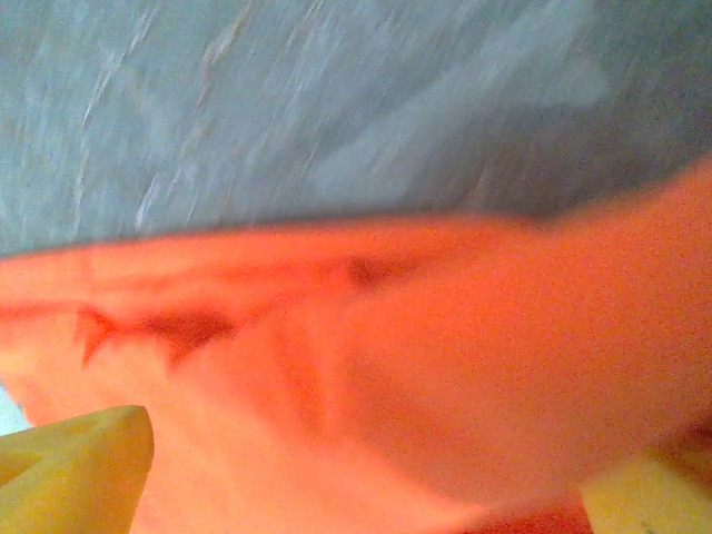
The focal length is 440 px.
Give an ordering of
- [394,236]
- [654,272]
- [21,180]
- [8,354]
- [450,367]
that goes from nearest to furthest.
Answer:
[654,272] → [450,367] → [394,236] → [21,180] → [8,354]

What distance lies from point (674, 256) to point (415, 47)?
66 millimetres

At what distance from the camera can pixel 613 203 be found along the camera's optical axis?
0.291 feet

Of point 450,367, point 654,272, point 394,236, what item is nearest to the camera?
point 654,272

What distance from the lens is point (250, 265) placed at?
0.502 ft

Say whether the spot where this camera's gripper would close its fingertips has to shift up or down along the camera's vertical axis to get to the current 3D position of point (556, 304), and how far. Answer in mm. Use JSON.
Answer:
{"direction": "up", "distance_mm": 27}

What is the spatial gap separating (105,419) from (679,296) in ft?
0.348

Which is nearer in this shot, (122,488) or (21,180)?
(122,488)

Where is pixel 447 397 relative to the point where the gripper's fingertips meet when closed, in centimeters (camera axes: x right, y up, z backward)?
(1.9, 0.5, -0.4)

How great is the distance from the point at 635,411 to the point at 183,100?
0.483ft

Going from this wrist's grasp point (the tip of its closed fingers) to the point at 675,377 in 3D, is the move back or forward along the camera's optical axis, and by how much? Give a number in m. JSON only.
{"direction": "back", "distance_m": 0.018}

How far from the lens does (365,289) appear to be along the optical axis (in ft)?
0.403

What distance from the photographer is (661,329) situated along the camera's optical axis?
7.5 cm

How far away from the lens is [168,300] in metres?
0.186

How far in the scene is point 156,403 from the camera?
0.196 meters

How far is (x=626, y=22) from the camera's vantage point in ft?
0.248

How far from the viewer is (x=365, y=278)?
0.125 meters

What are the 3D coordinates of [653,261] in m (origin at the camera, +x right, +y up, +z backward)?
(0.051, 0.000, -0.075)

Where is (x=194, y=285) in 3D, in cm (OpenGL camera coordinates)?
(-6.7, -0.9, -17.4)

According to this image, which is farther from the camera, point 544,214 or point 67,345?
point 67,345

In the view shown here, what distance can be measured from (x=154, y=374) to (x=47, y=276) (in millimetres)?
115

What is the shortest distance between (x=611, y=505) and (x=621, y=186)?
61 mm

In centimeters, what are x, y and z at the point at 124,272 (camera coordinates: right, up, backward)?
(-11.1, -0.4, -20.3)

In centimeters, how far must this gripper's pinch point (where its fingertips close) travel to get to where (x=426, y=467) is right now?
2.7

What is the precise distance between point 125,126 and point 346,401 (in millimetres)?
129

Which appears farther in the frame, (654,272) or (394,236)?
(394,236)

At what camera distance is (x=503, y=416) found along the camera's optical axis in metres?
0.091
